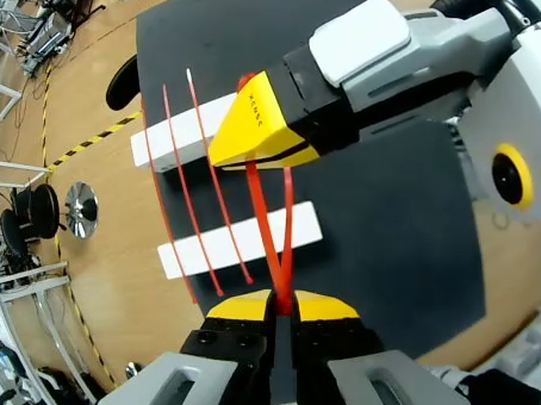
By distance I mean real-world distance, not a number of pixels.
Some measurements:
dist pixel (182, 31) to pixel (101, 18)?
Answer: 75.0 in.
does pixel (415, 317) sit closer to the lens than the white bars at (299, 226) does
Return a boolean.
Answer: False
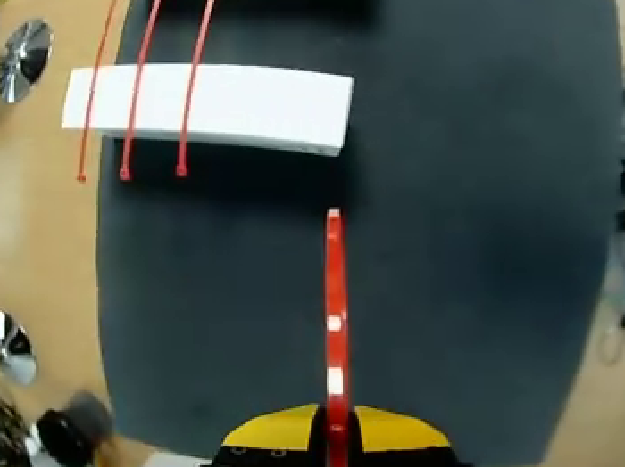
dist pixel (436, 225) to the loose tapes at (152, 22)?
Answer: 14.6 in.
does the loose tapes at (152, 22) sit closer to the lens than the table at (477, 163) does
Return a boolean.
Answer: True
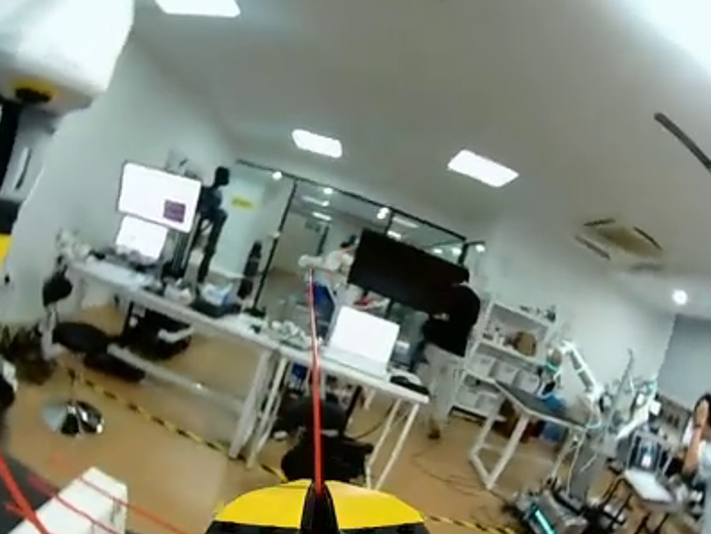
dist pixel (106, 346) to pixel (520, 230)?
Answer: 190.3 in.
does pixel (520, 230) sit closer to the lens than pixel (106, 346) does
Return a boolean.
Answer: False
